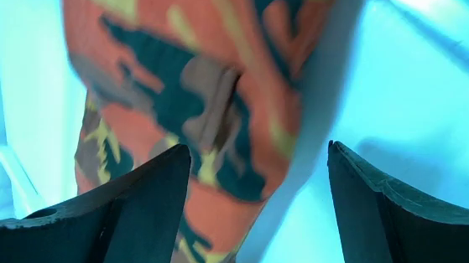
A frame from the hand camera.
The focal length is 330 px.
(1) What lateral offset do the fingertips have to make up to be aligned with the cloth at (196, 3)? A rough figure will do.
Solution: 29mm to the left
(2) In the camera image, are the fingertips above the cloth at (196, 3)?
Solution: no
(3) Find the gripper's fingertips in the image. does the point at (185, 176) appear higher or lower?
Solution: lower
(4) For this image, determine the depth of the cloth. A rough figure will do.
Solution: approx. 154mm
